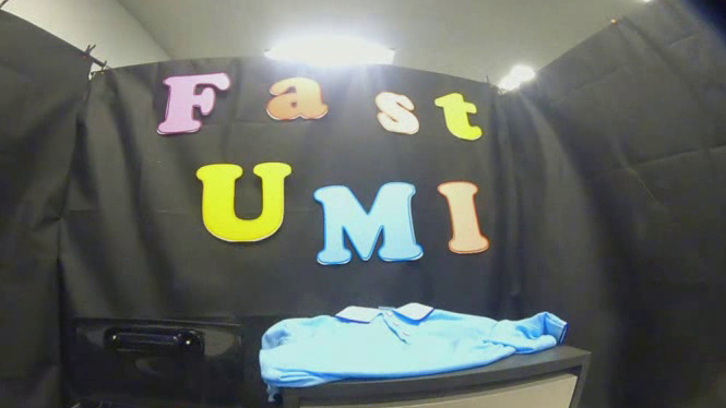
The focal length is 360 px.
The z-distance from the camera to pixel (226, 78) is 4 ft.
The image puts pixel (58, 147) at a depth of 3 ft.
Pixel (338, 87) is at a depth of 5 ft.
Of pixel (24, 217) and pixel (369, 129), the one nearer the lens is pixel (24, 217).
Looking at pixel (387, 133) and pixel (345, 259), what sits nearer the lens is pixel (345, 259).
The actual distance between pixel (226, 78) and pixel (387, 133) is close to 2 ft.
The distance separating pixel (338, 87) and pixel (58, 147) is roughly 4 ft.
